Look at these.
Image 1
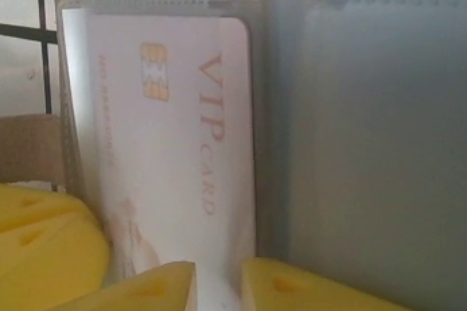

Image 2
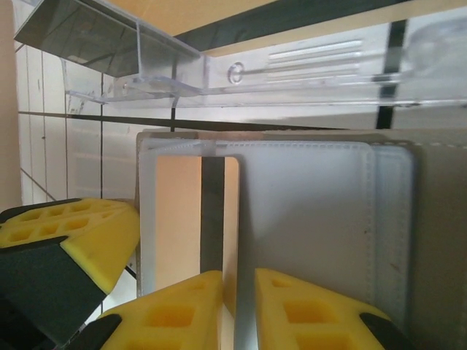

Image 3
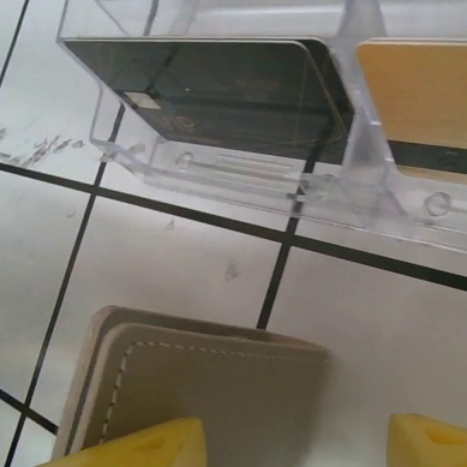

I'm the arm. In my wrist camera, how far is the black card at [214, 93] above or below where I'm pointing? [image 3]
Looks like 56 millimetres up.
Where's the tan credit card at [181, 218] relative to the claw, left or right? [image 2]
left
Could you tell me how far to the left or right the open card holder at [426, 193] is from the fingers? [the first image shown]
Just about 27 millimetres to the right.
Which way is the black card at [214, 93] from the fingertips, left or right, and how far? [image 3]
Roughly 23 millimetres to the left.
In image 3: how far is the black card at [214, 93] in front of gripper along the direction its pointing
Approximately 79 millimetres.
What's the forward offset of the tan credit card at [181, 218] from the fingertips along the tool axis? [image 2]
Looks like 27 millimetres.
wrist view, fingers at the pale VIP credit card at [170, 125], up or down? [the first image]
Direction: up.
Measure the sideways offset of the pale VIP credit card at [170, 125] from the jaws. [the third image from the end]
Looks like 10 millimetres to the left.
